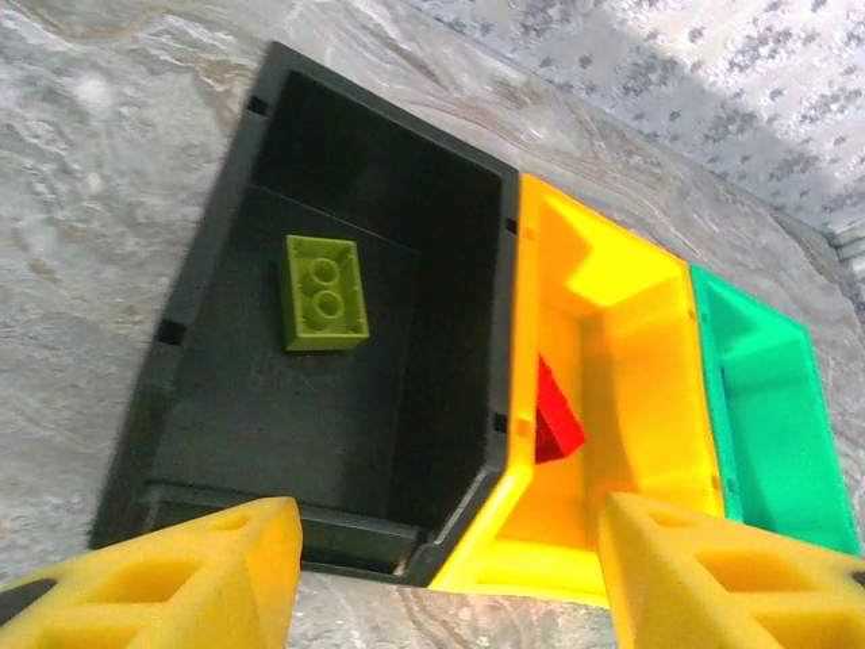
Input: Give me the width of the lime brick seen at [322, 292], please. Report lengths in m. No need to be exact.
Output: 0.04 m
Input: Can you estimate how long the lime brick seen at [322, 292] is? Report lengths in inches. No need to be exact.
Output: 2 in
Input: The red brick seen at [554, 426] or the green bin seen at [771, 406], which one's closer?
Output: the red brick
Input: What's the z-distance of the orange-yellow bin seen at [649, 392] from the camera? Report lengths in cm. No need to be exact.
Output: 28 cm
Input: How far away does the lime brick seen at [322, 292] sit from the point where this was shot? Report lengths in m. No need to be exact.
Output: 0.23 m
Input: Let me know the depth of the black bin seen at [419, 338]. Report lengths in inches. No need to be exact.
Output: 10 in
